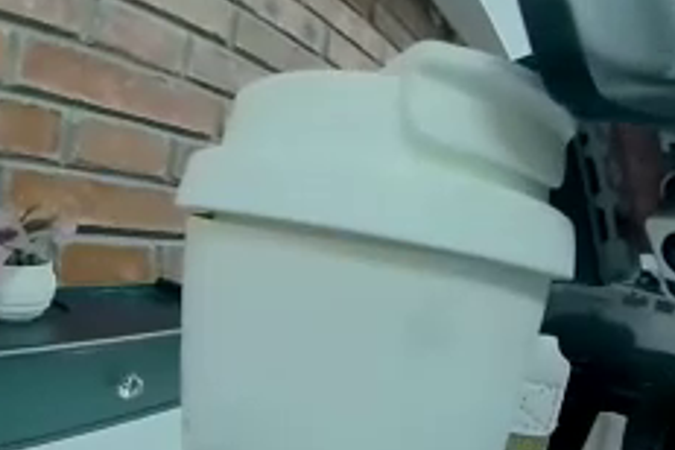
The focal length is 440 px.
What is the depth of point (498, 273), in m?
0.062
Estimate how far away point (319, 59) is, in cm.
65.2
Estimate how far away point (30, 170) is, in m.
0.343
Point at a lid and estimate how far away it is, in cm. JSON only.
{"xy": [390, 176], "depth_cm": 5.7}
